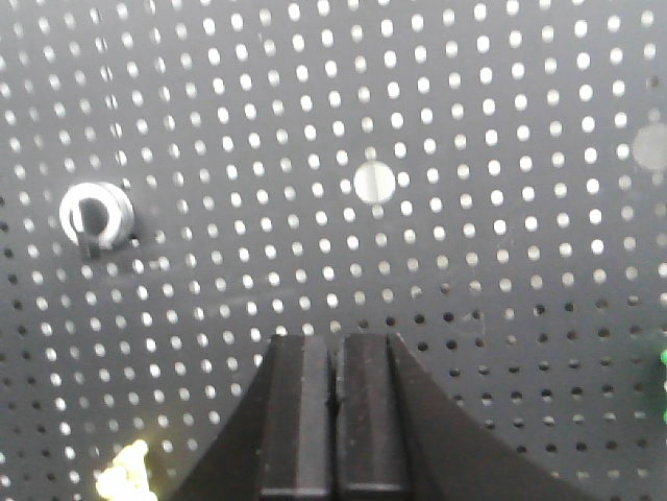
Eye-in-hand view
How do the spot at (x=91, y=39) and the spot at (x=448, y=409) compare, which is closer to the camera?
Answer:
spot at (x=448, y=409)
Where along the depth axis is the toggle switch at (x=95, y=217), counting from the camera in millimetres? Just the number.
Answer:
305
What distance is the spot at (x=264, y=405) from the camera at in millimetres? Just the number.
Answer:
88
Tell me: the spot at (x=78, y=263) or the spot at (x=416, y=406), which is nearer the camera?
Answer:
spot at (x=416, y=406)
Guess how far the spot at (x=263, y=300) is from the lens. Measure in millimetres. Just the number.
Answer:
304
